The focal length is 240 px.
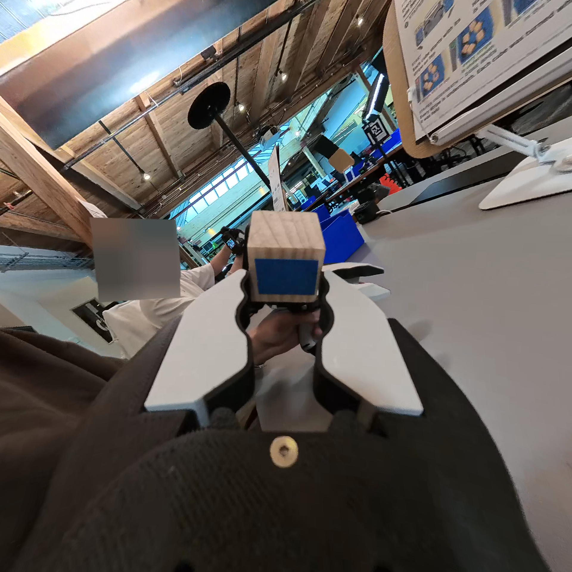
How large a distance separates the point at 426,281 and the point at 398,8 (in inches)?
15.81

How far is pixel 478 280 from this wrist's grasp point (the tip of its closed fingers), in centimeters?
25.1

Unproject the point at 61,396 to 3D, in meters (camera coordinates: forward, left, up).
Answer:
(0.271, 0.253, -0.125)

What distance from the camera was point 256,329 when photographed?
332 millimetres

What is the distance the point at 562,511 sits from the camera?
11.6 cm

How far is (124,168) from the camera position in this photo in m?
4.410

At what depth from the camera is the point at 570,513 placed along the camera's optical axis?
11.4 centimetres

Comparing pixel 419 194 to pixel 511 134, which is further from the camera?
pixel 419 194

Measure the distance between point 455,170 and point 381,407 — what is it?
78.6 centimetres

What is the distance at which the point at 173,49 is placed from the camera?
2.030m

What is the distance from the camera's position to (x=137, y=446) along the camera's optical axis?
0.054m

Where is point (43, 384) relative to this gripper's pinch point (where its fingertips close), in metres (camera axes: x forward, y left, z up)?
(0.123, 0.272, -0.117)

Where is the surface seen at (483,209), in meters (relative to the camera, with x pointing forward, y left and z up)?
(0.383, -0.316, 0.121)

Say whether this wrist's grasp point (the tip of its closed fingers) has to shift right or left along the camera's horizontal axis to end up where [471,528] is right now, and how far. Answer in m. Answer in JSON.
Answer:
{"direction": "right", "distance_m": 0.032}

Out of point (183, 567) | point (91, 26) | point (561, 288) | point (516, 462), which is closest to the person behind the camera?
point (183, 567)

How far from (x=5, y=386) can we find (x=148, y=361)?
292 millimetres

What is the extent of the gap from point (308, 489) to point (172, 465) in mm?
27

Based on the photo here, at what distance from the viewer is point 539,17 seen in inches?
8.91

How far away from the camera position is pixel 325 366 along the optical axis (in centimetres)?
7.4

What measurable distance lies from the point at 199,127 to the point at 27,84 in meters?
1.236

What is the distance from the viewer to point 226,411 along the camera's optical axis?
0.200 ft

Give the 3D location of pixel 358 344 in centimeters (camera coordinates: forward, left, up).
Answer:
(8.2, -2.5, -2.0)

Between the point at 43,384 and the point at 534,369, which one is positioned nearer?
the point at 534,369

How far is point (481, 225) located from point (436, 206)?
19.8 cm

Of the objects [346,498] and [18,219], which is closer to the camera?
[346,498]

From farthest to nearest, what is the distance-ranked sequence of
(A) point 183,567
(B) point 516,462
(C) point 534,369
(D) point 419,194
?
(D) point 419,194 → (C) point 534,369 → (B) point 516,462 → (A) point 183,567

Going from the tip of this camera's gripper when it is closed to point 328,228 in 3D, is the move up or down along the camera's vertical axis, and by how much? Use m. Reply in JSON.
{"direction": "up", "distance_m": 0.137}
